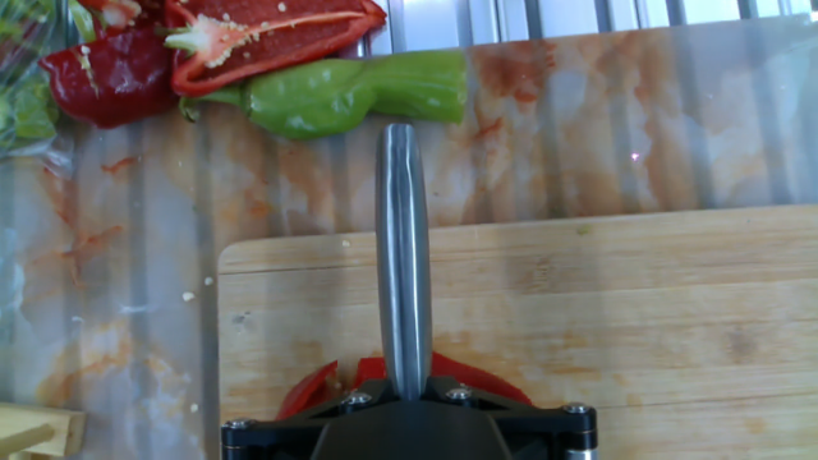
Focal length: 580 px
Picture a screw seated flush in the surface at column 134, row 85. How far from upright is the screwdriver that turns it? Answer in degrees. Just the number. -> 43
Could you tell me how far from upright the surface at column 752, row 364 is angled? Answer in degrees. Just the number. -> 90
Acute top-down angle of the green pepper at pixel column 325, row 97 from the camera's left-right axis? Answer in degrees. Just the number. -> 5
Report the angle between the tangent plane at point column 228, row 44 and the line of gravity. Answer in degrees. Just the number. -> 56
